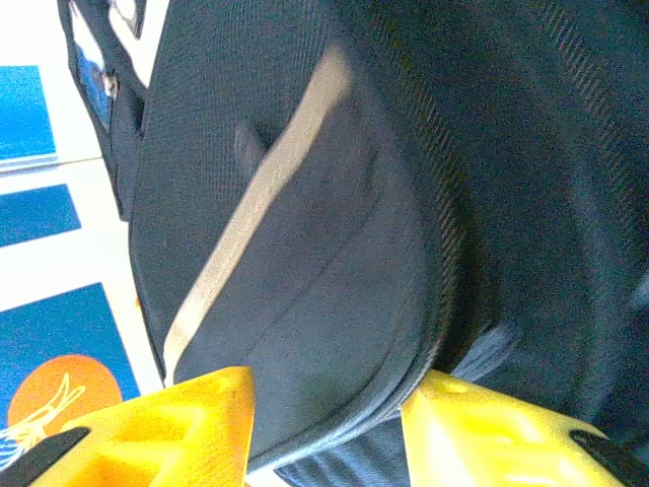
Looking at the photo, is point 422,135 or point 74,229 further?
point 74,229

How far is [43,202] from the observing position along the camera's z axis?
0.737 meters

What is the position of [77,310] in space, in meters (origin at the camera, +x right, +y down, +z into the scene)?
(-0.439, 0.124, 0.710)

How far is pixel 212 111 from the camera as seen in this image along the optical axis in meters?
0.152

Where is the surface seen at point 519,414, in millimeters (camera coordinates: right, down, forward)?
(35, 30, 69)

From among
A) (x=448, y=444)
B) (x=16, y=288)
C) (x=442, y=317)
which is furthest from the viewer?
(x=16, y=288)

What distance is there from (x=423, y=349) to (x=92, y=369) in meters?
0.769

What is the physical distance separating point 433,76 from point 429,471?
76 mm

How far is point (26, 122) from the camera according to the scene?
0.628 m

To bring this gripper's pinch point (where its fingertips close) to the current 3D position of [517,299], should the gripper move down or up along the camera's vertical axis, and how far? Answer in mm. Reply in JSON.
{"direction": "up", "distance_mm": 21}

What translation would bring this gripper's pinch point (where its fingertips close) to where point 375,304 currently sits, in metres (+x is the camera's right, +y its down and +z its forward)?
(0.011, -0.019, -0.001)

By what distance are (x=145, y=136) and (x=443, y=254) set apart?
17.8 cm

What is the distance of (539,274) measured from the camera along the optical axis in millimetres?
84

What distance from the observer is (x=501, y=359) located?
0.303 feet

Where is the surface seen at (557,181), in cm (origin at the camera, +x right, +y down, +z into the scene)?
(4.6, -1.2, 7.7)

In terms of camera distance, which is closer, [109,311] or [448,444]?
[448,444]

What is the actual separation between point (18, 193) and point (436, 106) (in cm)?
86.8

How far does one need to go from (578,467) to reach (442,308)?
0.111 ft

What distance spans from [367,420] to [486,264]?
47mm

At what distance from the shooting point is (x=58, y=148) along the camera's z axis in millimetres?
727

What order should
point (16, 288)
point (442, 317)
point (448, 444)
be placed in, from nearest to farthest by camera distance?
1. point (448, 444)
2. point (442, 317)
3. point (16, 288)

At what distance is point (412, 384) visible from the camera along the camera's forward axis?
8.2 centimetres

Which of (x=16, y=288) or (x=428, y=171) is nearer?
(x=428, y=171)

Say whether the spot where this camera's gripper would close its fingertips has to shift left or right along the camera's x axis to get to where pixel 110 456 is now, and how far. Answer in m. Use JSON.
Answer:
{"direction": "left", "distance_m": 0.033}

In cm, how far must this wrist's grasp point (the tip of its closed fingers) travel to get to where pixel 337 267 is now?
2.9

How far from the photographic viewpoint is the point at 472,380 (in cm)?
9.5

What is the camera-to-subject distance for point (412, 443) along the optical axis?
3.30 inches
